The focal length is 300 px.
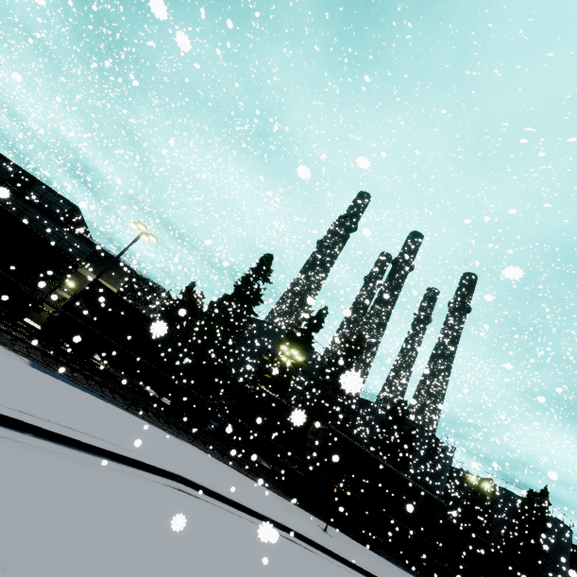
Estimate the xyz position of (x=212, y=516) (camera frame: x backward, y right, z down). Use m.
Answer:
(-8.84, -2.20, 6.60)

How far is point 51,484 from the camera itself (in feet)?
17.9

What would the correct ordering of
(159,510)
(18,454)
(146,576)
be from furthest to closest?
(159,510), (18,454), (146,576)

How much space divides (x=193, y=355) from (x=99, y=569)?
17.9 m

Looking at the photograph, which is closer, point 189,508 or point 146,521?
point 146,521

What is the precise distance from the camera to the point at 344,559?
12755 mm

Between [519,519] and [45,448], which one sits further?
[519,519]

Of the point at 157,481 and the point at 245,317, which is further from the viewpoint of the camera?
the point at 245,317

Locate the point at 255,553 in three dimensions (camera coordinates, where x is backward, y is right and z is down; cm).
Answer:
(-820, -87, 714)

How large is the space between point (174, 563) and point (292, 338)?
85.8 ft

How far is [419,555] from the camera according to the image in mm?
20755

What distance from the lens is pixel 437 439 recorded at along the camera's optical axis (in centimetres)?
4095

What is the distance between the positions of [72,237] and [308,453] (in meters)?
26.8

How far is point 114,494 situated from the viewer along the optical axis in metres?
6.52

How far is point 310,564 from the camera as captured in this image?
10.2m

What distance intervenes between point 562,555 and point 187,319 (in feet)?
200

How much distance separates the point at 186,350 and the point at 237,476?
843 cm

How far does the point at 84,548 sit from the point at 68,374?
11.5 m

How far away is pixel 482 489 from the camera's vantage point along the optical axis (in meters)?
37.7

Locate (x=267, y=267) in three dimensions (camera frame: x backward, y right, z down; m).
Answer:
(-36.45, -2.44, -2.46)

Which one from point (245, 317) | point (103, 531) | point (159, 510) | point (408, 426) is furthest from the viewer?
point (408, 426)

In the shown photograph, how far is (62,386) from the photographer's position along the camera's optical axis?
427 inches

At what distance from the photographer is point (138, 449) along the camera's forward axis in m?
9.35
